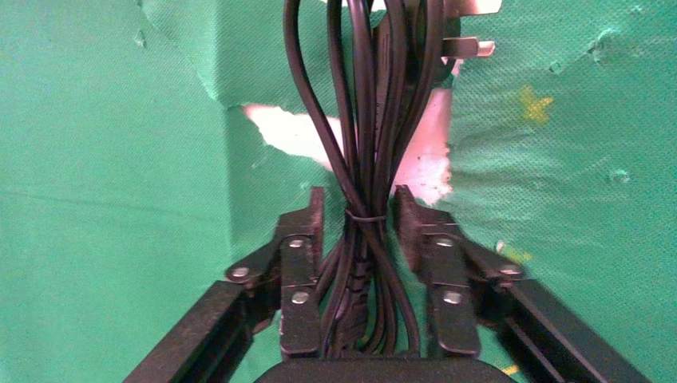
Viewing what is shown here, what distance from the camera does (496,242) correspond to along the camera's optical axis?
0.169 meters

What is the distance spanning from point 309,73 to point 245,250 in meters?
0.108

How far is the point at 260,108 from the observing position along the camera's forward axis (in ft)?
0.599

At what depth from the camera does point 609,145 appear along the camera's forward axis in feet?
0.486

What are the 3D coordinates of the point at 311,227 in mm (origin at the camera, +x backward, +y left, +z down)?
(-130, 10, 12)

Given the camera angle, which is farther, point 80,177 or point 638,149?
point 80,177

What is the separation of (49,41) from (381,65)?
0.206m

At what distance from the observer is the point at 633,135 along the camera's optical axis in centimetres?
14.5

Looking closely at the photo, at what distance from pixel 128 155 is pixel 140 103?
0.112 feet

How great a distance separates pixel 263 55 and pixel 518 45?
0.387 feet

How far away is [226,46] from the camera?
17.9 cm

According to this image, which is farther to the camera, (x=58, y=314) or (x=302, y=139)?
(x=58, y=314)

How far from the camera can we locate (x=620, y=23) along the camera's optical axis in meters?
0.137

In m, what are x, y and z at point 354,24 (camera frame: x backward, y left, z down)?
(-0.126, -0.005, -0.063)

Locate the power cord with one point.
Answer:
(364, 144)

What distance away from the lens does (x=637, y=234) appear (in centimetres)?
15.4

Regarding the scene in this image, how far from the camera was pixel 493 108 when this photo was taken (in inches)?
6.12

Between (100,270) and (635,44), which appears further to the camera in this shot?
(100,270)
